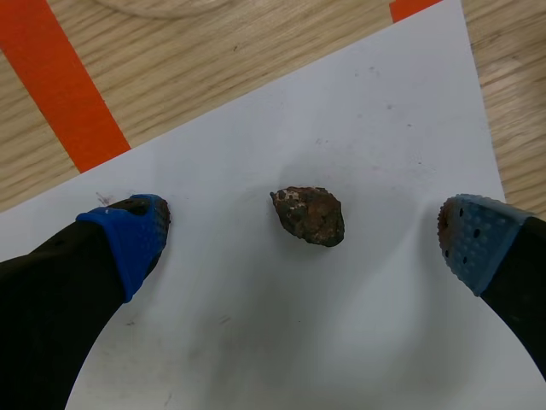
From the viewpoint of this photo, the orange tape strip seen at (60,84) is 11 centimeters away.
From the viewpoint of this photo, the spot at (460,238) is 10 centimeters away.
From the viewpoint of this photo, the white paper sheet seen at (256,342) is 14 centimeters away.
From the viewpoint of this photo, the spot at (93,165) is 11 centimeters away.
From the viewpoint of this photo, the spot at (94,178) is 12 centimeters away.
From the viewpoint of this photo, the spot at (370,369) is 15 centimeters away.
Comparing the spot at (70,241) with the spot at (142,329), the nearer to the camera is the spot at (70,241).
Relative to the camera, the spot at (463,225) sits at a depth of 10 centimeters.
